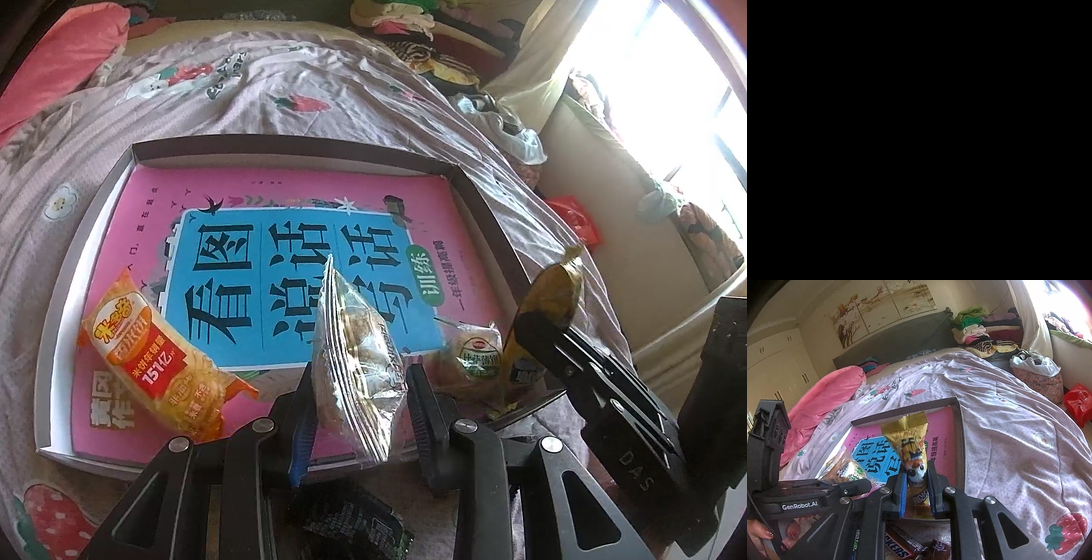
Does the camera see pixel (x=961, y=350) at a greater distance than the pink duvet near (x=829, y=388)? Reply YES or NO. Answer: YES
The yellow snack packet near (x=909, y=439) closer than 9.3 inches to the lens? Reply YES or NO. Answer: YES
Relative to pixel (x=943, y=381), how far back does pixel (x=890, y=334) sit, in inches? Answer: about 46.4 inches
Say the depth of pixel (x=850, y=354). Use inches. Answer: about 73.5 inches
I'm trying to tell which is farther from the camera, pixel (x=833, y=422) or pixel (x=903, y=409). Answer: pixel (x=833, y=422)
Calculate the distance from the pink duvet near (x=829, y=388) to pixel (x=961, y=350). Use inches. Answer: about 47.3 inches
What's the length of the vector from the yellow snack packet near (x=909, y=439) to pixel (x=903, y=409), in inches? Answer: about 8.3 inches
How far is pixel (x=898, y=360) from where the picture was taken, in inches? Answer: about 72.9 inches
